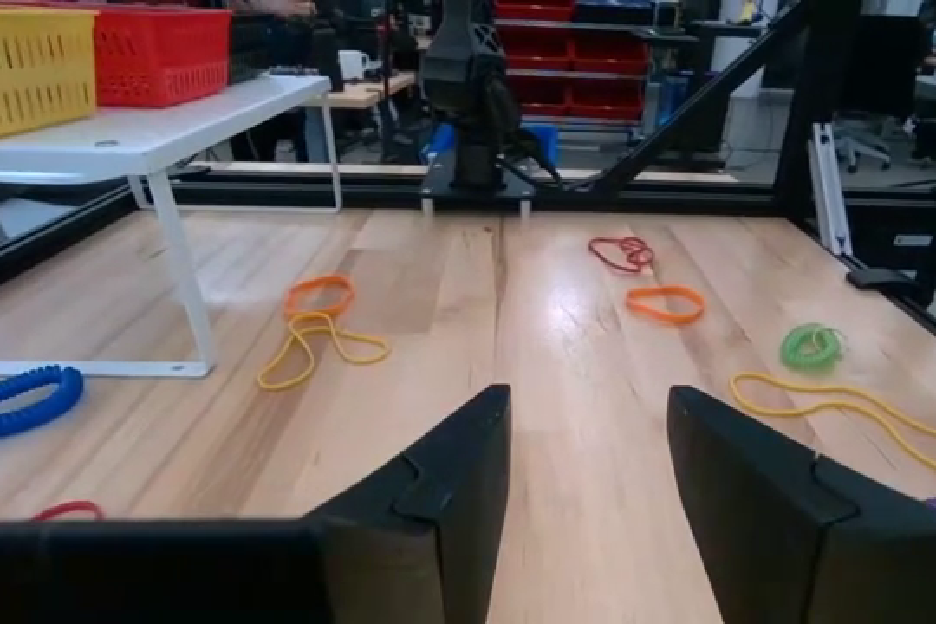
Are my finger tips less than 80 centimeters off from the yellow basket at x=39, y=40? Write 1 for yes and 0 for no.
1
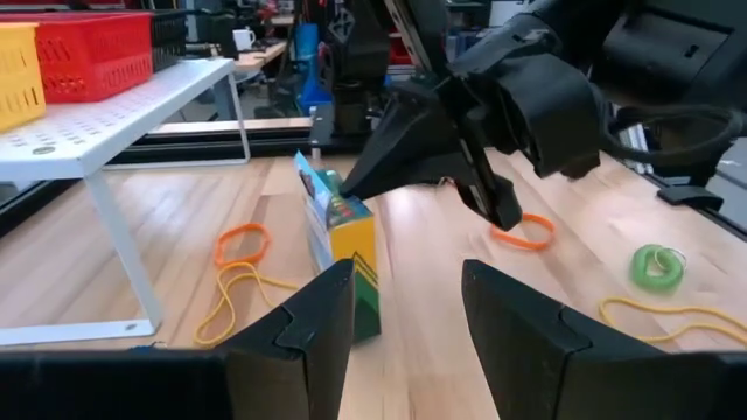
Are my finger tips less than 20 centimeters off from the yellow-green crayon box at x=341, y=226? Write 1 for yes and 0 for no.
1
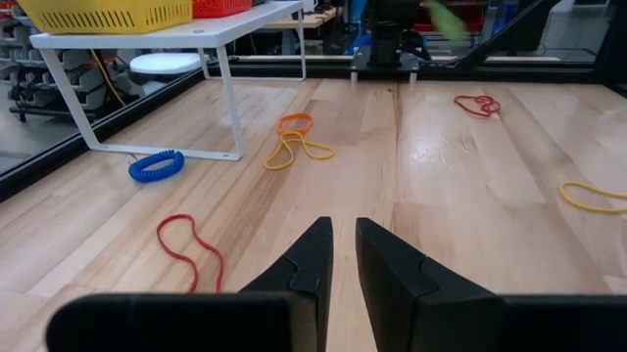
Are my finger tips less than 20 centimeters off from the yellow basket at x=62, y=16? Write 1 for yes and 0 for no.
0
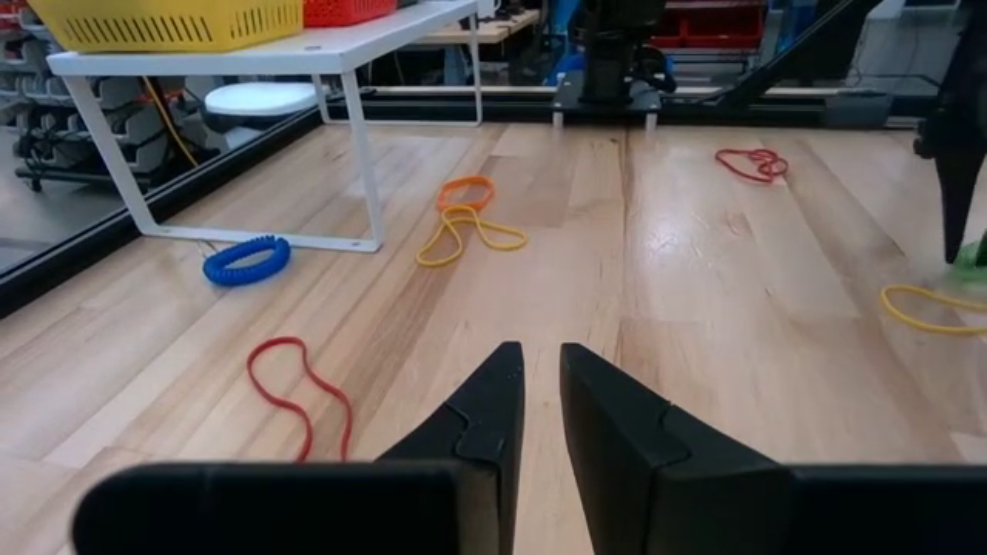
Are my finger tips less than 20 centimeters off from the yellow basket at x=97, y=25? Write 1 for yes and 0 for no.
0
